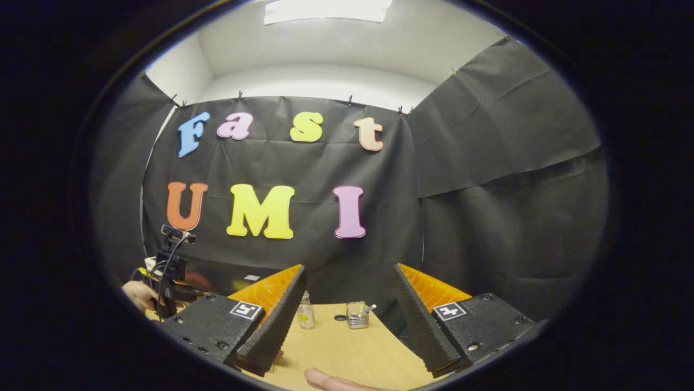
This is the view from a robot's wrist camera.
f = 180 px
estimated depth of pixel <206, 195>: 708 millimeters
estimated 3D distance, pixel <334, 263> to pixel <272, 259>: 318 millimeters
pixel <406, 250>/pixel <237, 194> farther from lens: pixel <406, 250>
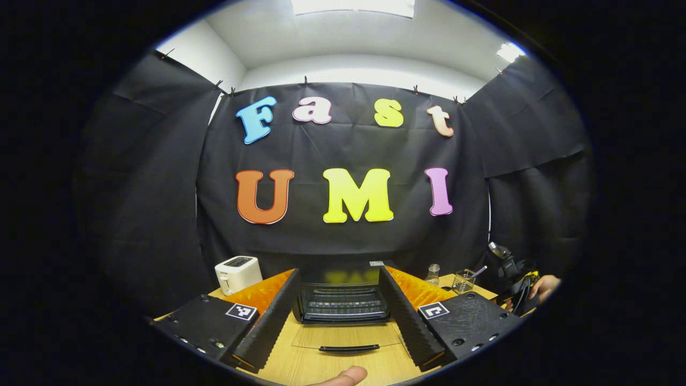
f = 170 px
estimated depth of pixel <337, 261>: 695 millimeters
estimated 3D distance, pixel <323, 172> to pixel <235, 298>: 737 millimeters
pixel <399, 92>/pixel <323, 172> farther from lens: pixel <399, 92>
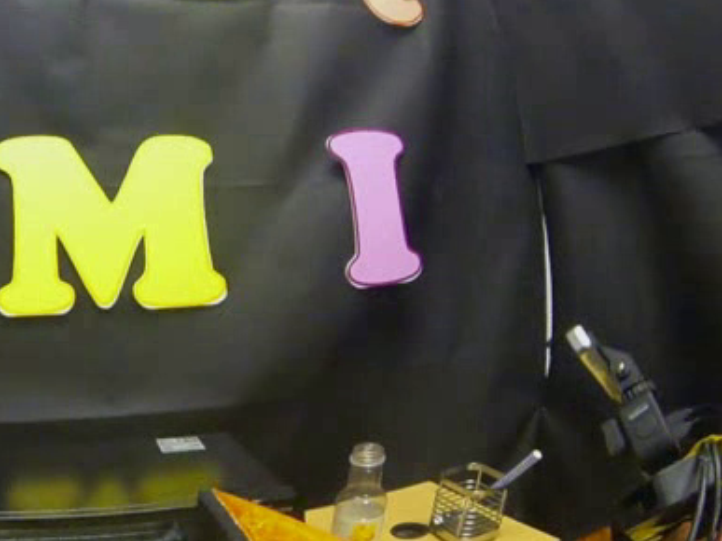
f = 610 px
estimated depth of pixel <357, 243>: 932 millimeters
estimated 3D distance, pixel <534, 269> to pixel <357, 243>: 419 millimeters
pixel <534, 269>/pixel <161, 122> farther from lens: pixel <534, 269>
